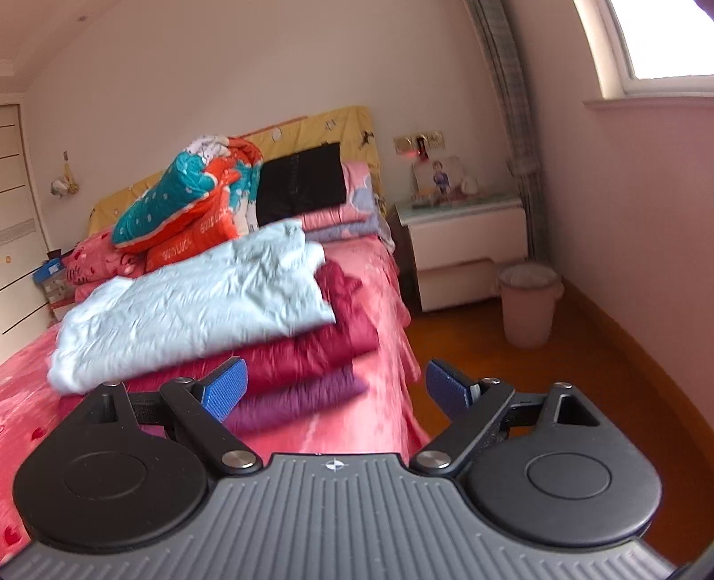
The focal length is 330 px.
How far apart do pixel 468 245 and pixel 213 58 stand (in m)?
1.386

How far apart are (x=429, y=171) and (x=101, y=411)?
1.329m

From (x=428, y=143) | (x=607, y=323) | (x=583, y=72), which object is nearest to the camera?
(x=583, y=72)

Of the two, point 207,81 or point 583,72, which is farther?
point 207,81

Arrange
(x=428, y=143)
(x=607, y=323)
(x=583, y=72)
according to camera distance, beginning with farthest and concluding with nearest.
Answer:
(x=428, y=143) > (x=607, y=323) > (x=583, y=72)

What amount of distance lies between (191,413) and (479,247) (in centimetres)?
124.8

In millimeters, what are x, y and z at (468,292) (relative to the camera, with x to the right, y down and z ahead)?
(451, 9, 1297)

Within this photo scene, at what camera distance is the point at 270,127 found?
1.194 meters

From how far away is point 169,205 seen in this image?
2.602 ft

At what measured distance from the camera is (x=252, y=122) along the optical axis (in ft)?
4.059

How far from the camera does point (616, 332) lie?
2.937 feet

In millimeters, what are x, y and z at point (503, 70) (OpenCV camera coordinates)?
(616, -904, 1055)

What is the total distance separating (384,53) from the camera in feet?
3.591

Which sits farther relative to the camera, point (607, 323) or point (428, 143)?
point (428, 143)

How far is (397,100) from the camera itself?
3.825 feet

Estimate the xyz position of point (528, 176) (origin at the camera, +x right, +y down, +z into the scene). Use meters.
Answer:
(0.725, -0.474, 1.208)

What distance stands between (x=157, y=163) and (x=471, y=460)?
1.737m

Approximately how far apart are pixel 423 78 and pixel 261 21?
0.760 meters

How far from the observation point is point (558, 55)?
0.807 meters

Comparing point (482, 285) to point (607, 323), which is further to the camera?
point (482, 285)

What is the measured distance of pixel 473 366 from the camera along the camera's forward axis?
1023mm

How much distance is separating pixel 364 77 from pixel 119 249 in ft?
3.741

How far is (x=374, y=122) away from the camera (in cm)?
120.5
